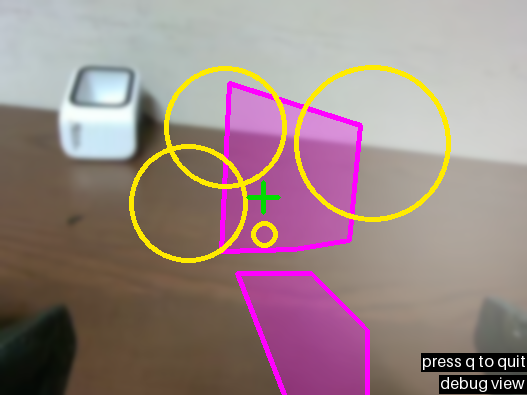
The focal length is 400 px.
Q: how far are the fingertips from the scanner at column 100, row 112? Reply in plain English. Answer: Something like 43.0 centimetres.
